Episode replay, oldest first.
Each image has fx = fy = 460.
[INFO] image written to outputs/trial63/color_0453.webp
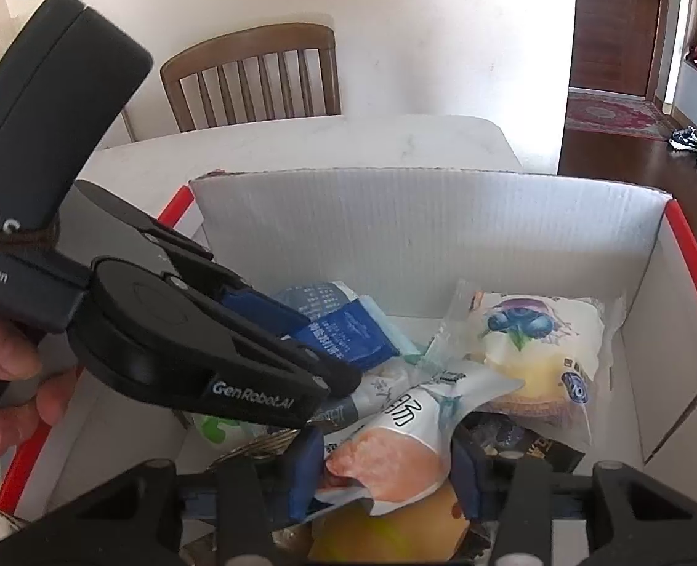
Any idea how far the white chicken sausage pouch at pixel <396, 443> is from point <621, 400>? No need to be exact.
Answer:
About 0.17 m.
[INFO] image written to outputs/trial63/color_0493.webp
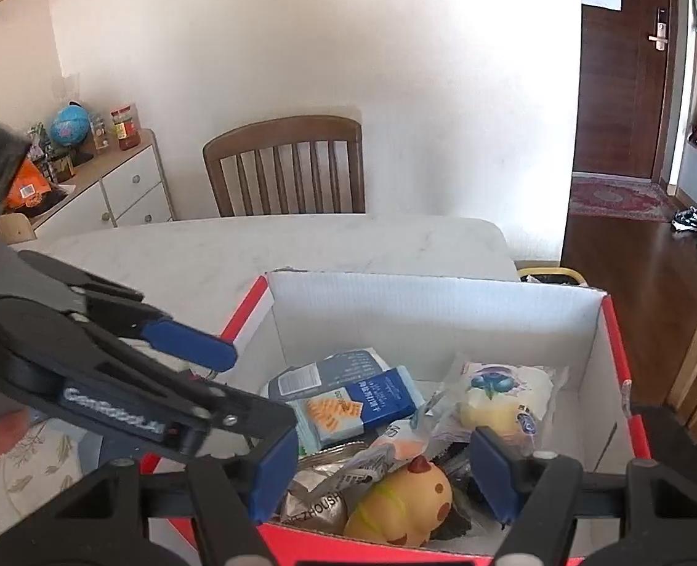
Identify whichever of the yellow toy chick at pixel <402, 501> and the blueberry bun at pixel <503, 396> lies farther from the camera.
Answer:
The blueberry bun.
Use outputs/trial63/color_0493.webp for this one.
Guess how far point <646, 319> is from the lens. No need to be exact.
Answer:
About 1.56 m.
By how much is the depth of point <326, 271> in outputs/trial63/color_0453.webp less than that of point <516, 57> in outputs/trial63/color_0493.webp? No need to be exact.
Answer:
0.78 m.
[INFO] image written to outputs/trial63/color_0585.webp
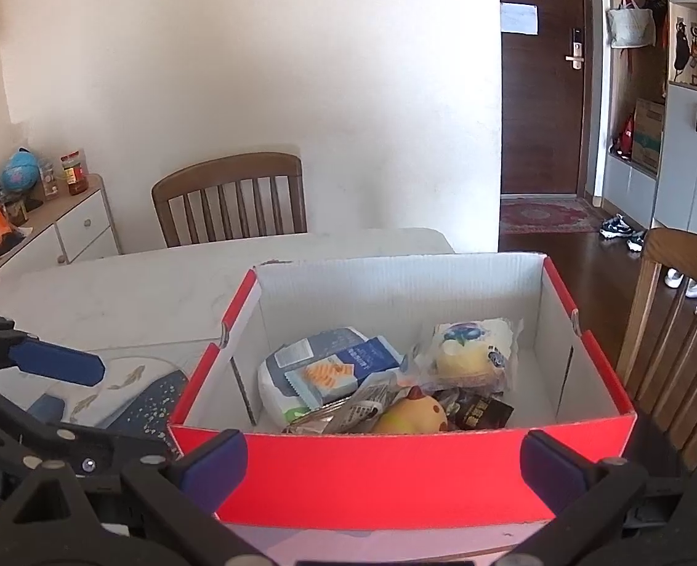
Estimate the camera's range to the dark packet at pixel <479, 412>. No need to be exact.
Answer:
About 0.34 m.
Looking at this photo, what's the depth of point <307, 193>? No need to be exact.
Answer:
About 1.42 m.
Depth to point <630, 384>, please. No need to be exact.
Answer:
About 0.78 m.
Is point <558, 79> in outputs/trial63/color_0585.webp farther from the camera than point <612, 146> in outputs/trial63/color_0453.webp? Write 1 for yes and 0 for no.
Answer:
1
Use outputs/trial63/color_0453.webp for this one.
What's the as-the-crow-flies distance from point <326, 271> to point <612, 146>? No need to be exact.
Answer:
About 2.29 m.
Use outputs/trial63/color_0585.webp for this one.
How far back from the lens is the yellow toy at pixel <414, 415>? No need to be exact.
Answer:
About 0.29 m.
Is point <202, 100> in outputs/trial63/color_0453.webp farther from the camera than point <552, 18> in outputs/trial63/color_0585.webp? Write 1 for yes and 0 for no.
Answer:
0
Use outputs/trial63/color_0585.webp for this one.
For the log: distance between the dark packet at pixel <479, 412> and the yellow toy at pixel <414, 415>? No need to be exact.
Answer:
About 0.08 m.
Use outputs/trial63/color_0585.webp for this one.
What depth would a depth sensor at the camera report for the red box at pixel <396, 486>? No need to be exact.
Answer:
About 0.26 m.
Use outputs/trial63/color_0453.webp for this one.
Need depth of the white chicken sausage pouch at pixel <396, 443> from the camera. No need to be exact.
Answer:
About 0.14 m.
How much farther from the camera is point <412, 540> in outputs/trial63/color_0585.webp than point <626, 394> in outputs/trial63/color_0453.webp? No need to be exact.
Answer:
0.05 m.
